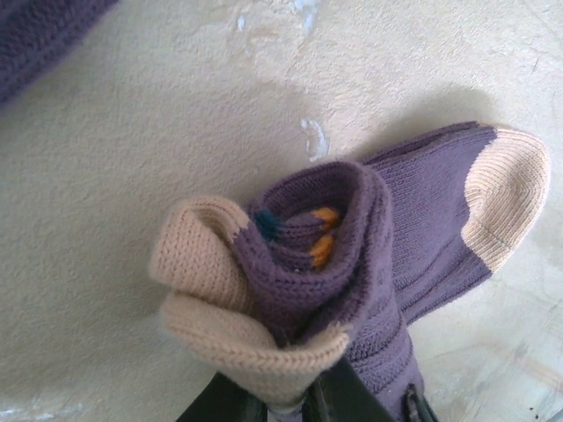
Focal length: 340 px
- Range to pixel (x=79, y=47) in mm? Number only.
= 72
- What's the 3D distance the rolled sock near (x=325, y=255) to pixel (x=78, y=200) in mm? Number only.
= 60
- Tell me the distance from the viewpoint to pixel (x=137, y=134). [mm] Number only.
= 83
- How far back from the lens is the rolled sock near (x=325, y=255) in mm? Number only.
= 83
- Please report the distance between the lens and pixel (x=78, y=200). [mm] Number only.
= 80
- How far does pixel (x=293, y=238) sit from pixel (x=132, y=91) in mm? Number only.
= 52
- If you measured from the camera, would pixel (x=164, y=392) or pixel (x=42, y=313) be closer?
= pixel (x=42, y=313)
